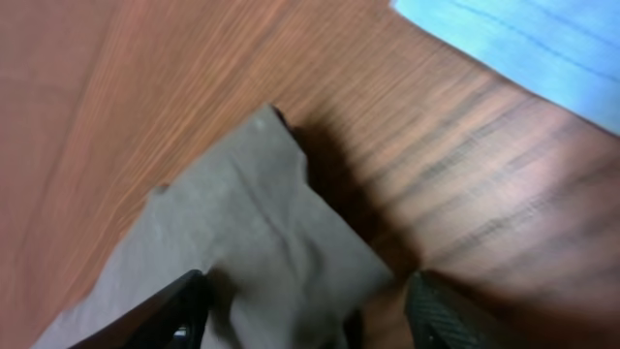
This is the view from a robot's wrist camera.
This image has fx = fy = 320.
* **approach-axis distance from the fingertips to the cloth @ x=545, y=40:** 11 mm
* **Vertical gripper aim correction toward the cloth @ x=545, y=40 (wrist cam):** up
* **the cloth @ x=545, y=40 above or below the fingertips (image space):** above
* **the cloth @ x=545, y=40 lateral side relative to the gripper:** right
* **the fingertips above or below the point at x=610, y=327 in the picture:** above
